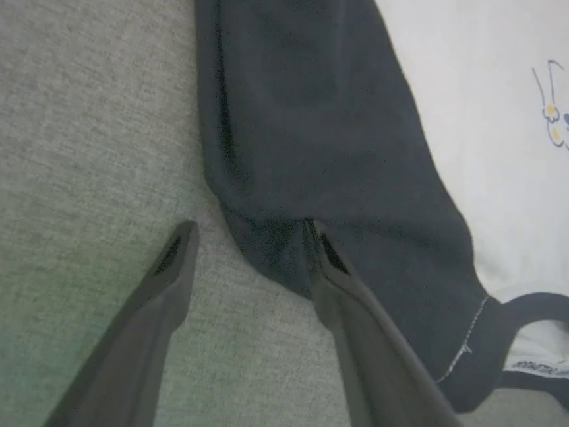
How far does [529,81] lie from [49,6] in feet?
0.728

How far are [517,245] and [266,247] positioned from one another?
0.474ft

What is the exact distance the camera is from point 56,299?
87 mm

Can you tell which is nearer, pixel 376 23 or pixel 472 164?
pixel 376 23

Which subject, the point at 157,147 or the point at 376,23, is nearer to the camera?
the point at 157,147

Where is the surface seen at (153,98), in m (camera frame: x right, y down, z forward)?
(-0.041, -0.036, 0.096)

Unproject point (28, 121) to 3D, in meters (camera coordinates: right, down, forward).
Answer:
(-0.072, -0.026, 0.081)

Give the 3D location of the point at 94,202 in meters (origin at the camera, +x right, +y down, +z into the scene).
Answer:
(-0.057, -0.003, 0.091)

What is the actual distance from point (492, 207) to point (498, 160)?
2.5cm

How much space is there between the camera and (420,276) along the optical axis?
15.2 cm

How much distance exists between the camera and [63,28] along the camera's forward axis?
79mm

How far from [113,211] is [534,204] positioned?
0.683 feet

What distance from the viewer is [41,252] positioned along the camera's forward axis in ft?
0.276

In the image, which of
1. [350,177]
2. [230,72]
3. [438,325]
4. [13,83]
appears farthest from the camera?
[438,325]

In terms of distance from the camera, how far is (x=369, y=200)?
0.427ft

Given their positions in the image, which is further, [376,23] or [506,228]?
[506,228]

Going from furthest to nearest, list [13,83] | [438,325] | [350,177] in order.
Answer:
[438,325] > [350,177] > [13,83]

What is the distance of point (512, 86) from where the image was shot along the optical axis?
0.597ft

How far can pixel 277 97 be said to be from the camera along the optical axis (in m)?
0.114

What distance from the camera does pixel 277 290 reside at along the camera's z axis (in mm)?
125

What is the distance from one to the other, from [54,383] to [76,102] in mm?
84

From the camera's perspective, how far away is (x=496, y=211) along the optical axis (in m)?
0.177
